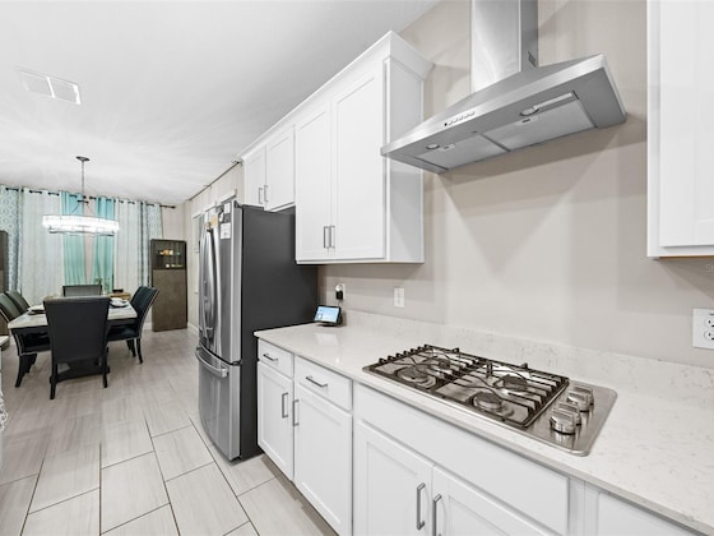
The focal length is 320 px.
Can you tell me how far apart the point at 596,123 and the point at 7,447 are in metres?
3.94

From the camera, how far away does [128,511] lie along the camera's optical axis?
1638 mm

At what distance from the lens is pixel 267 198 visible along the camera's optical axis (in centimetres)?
267

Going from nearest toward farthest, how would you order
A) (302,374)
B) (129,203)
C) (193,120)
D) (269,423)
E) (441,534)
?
(441,534)
(302,374)
(269,423)
(193,120)
(129,203)

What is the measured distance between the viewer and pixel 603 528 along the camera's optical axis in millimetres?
729

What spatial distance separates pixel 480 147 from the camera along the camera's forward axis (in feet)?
4.68

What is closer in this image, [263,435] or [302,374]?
[302,374]

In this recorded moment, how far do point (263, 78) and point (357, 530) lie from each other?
2873mm

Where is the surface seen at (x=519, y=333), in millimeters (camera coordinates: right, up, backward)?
(742, -301, -1490)

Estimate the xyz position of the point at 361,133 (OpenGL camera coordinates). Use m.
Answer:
(0.02, 0.74, -1.75)

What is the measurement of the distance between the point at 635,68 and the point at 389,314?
1575mm

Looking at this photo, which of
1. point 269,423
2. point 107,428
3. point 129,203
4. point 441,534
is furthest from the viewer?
point 129,203

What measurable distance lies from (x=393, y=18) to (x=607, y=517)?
2363 mm

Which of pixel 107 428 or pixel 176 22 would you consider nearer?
pixel 176 22

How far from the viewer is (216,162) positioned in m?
4.20

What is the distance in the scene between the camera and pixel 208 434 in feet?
7.58

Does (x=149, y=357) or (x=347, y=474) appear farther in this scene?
(x=149, y=357)

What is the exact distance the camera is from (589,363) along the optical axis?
1281 mm

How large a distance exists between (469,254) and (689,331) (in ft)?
2.68

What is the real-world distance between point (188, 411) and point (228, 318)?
140cm

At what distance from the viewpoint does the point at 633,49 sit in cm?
120

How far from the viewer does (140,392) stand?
313 centimetres

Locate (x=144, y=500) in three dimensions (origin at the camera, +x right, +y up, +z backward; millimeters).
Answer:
(-1188, -1299, -1712)
